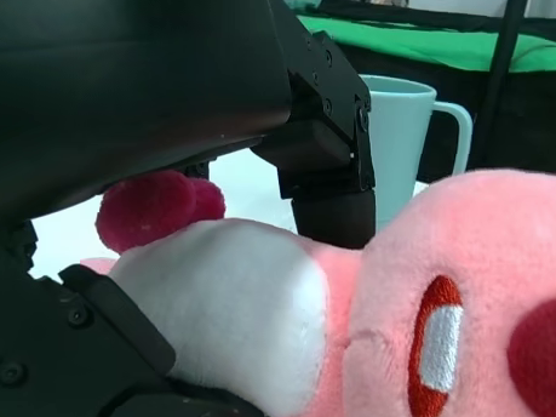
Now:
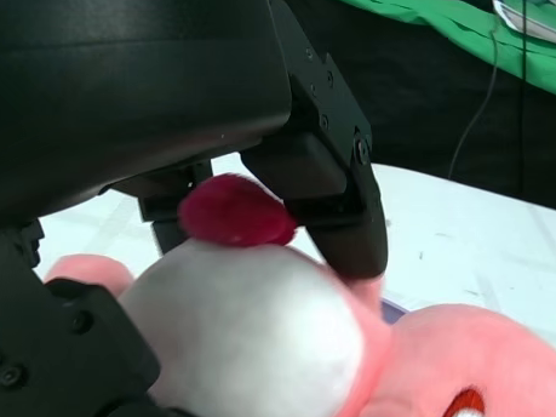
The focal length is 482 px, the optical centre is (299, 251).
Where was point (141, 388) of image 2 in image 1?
on the gripper
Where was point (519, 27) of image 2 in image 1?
out of view
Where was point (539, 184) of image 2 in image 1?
out of view
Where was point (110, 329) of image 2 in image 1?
on the gripper
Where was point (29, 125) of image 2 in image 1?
on the gripper
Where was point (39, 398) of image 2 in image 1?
on the gripper
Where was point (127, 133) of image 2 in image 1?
on the gripper
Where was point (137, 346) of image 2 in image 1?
on the gripper
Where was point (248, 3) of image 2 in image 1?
on the gripper
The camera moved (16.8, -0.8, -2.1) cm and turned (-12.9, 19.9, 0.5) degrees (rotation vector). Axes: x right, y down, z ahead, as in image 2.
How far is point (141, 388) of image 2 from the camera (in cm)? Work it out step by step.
Match in image 1: it moves with the camera, so can't triangulate
Estimated depth ≈ 9.3 cm
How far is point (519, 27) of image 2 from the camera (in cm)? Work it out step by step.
Match in image 1: out of view, so can't triangulate
Estimated depth ≈ 79.9 cm
